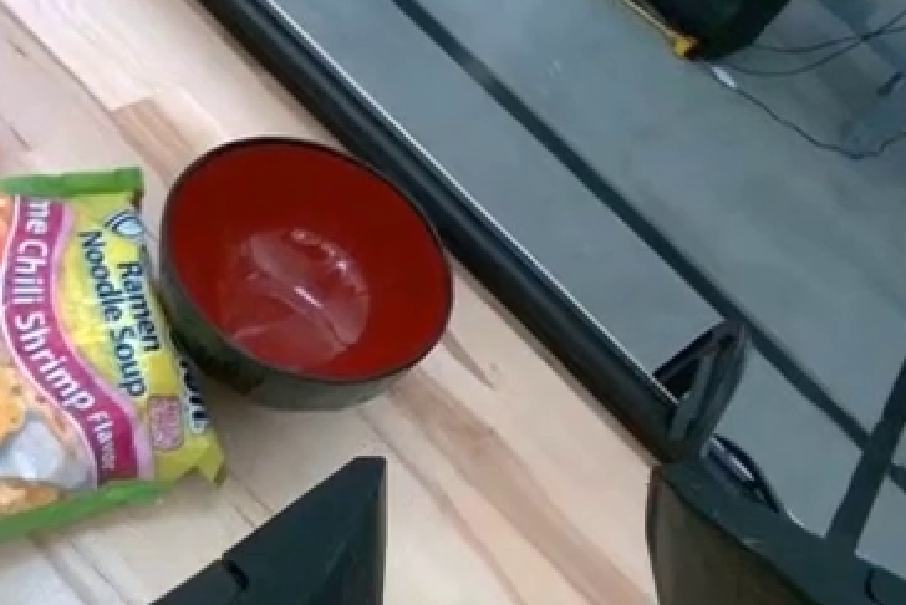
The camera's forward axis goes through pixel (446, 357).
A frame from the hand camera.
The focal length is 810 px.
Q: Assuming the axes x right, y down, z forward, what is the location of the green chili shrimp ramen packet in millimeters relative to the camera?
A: [-143, -1, 273]
